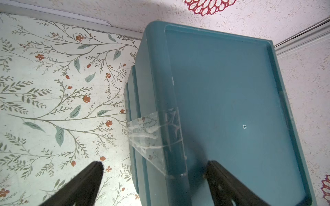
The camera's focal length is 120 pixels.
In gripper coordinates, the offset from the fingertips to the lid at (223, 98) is 6.6 cm to the right, 3.9 cm up and 4.2 cm forward.
